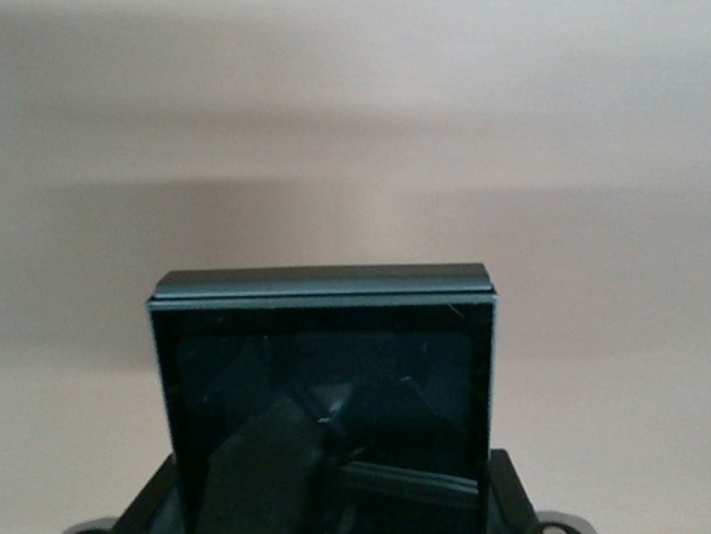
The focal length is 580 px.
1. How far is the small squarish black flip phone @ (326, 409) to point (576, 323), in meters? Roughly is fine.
0.21 m
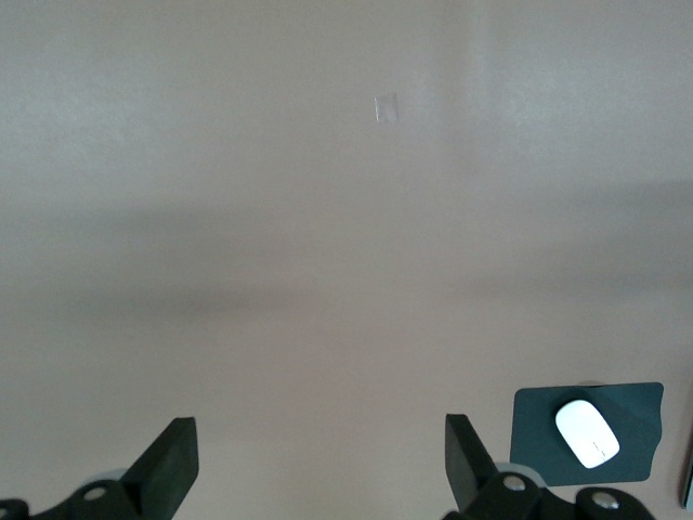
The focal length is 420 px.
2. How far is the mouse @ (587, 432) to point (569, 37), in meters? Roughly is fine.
0.49 m
